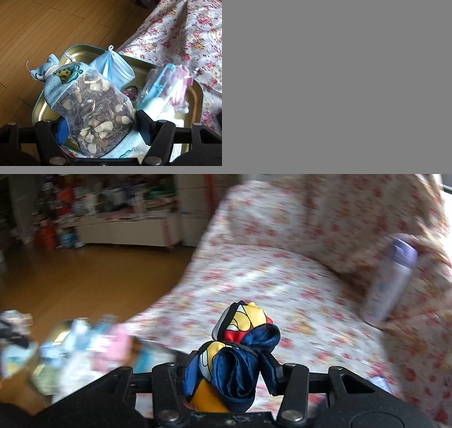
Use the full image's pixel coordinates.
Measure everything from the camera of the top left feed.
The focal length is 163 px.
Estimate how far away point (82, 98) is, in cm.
12.5
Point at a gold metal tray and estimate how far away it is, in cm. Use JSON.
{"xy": [196, 94], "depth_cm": 30.5}
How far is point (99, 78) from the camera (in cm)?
13.6
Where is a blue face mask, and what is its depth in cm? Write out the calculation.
Position in the image: (115, 68)
Opposite edges: (100, 55), (127, 84)
Span in the image = √((127 - 100)² + (84 - 55)²) = 40 px
True span ≈ 7.8 cm
Distance = focal length · true span / span in the image = 163 · 7.8 / 40 = 31.8 cm
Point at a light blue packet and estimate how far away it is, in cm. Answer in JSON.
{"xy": [156, 86], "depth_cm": 26.7}
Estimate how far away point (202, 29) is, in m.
0.417
